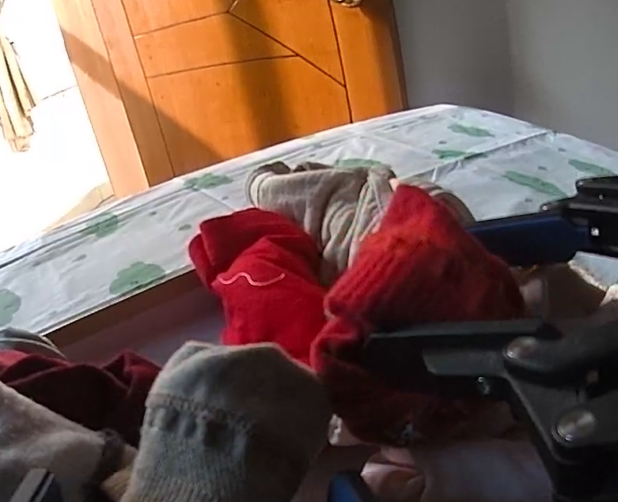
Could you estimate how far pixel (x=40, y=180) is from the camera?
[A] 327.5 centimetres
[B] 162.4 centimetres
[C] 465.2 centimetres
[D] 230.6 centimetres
[D] 230.6 centimetres
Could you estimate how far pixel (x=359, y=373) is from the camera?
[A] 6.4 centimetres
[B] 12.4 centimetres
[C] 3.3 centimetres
[B] 12.4 centimetres
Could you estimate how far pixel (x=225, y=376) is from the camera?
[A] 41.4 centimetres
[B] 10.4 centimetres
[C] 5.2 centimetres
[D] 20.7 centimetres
[B] 10.4 centimetres
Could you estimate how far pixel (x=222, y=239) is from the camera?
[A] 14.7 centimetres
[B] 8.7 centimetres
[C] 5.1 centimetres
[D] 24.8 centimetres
[D] 24.8 centimetres
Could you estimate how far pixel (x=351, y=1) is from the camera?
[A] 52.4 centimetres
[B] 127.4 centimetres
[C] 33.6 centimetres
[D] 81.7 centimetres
[D] 81.7 centimetres
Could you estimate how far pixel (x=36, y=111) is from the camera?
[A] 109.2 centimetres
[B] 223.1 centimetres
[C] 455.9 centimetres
[B] 223.1 centimetres
